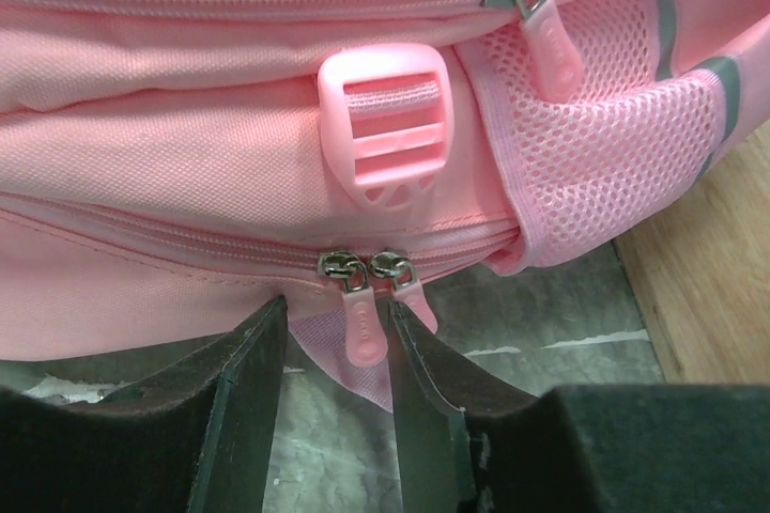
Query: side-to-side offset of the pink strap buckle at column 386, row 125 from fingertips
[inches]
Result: 0.5in to the right.
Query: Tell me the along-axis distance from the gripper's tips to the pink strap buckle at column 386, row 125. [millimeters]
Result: Approx. 15mm.
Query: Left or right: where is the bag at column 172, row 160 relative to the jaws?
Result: Left.
